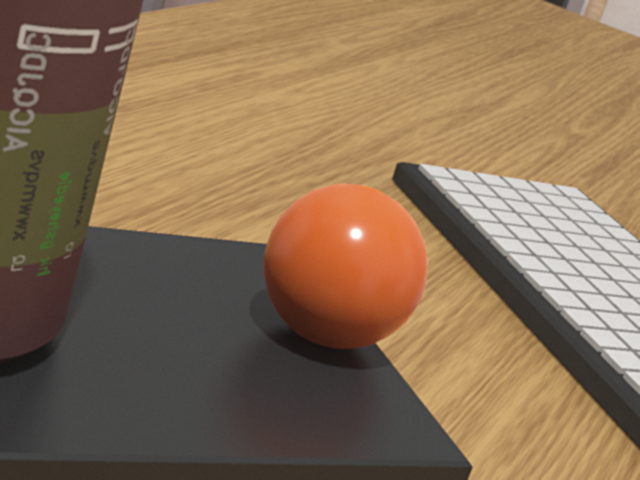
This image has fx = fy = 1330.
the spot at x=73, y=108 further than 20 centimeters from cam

yep

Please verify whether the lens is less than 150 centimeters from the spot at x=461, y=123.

yep

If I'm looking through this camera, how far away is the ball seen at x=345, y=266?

approximately 32.6 centimeters

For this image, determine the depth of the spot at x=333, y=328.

approximately 33.3 centimeters

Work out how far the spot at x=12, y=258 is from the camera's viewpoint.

approximately 27.6 centimeters

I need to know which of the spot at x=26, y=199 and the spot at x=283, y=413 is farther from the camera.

the spot at x=283, y=413

